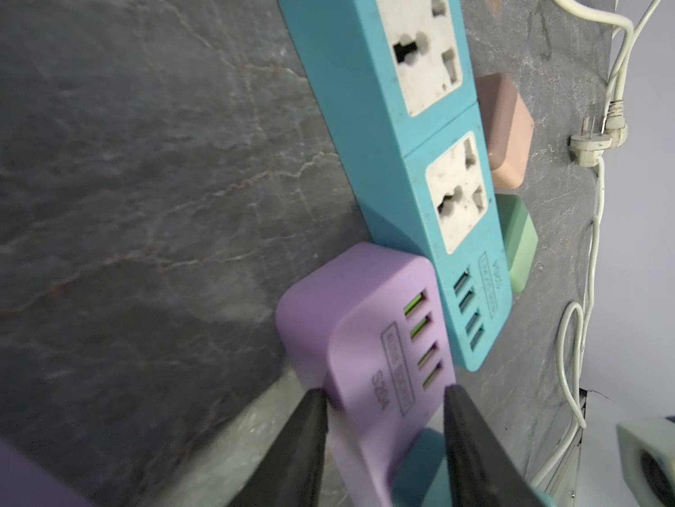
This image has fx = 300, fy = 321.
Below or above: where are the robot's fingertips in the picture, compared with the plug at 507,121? below
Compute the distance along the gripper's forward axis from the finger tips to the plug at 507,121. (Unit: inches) 3.5 inches
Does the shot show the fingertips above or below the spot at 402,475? above
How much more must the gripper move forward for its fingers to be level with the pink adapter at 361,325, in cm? 0.6 centimeters
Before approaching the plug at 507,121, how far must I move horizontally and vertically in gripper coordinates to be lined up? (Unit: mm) right by 63 millimeters, up by 67 millimeters
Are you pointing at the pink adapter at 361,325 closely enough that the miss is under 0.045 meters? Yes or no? yes
